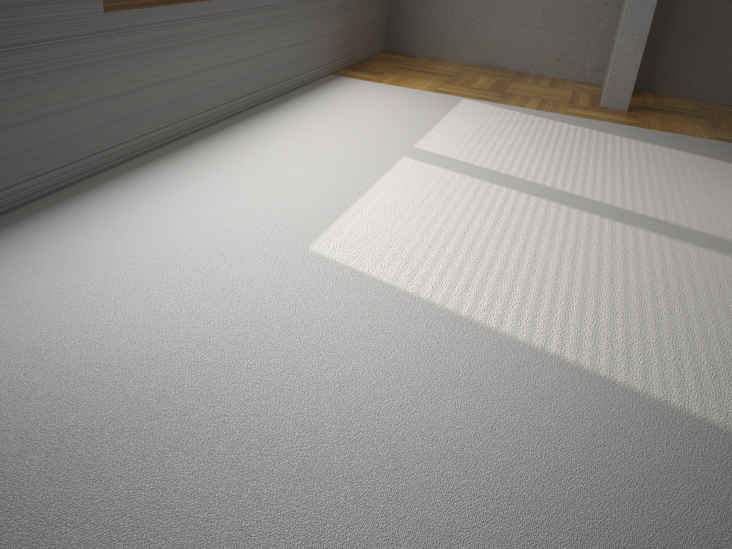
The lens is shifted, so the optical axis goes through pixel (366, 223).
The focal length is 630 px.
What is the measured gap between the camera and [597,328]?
200 centimetres

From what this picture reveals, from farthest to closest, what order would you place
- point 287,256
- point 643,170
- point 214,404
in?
point 643,170 > point 287,256 > point 214,404

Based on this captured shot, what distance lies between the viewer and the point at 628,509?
1358 mm

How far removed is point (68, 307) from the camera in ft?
6.03

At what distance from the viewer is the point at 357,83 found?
15.8 ft

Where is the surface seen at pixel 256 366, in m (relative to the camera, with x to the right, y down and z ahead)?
(-0.29, 0.38, 1.68)

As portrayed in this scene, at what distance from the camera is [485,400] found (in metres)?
1.64

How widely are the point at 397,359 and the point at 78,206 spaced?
1.46 m

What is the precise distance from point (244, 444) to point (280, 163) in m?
1.85

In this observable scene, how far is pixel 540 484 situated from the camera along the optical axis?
1399mm

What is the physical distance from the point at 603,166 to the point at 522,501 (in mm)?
2532

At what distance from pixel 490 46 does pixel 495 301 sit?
428 centimetres

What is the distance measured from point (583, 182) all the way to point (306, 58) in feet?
7.29

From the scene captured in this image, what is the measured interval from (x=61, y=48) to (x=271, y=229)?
105cm

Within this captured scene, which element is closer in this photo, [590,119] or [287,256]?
[287,256]

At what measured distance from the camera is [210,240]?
230 centimetres

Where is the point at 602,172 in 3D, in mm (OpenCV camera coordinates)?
(1275, -277, 3409)

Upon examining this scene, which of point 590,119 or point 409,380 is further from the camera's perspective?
point 590,119

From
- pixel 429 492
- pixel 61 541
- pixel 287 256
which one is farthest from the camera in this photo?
pixel 287 256

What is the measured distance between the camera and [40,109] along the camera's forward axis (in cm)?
238

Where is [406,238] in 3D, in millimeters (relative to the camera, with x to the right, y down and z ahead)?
(157, 56, 2459)

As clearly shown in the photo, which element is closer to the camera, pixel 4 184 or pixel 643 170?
pixel 4 184

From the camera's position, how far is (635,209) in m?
2.97
